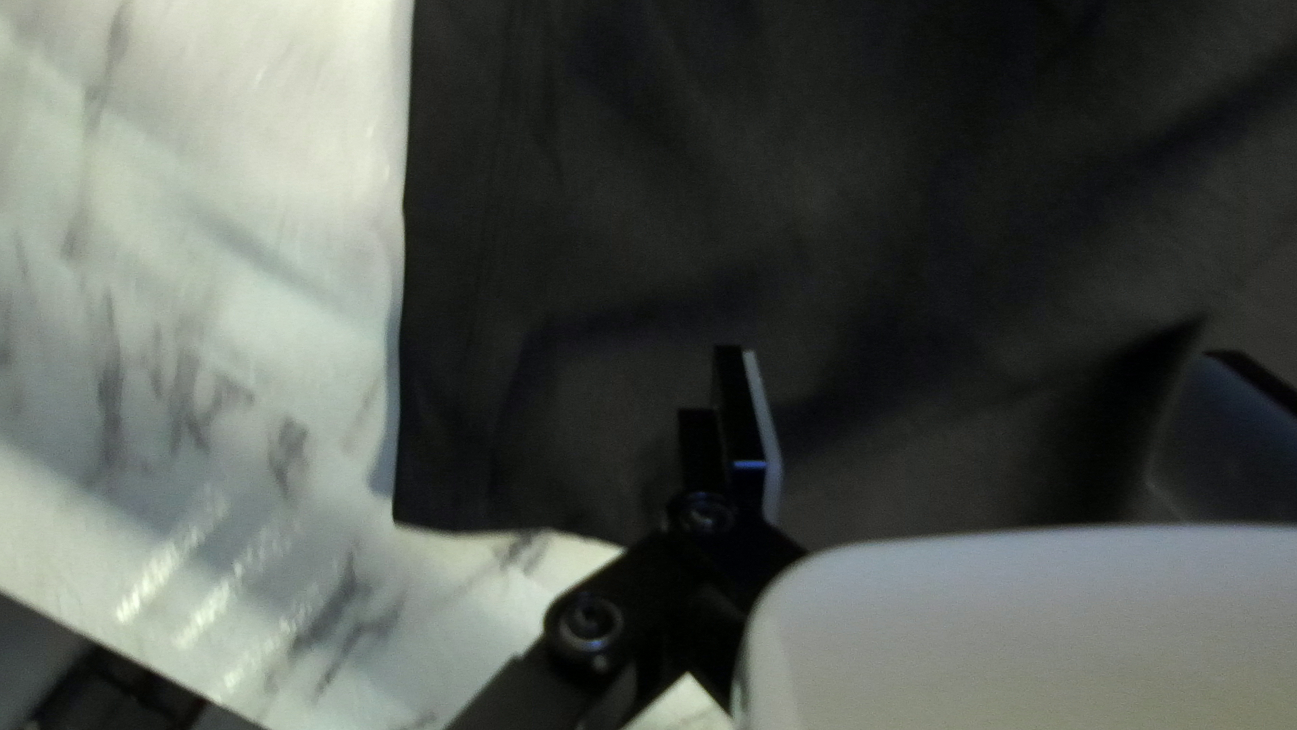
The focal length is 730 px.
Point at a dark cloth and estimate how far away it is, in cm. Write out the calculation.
Pixel: (939, 196)
Edges: (405, 273), (1248, 273)
Apparent size = 1248 - 405 = 843 px
Actual size ≈ 19.7 cm
Distance = focal length × actual size / apparent size = 730 × 19.7 / 843 = 17.1 cm
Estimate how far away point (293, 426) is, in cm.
21.5
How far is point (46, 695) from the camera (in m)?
0.275
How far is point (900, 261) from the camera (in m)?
0.171
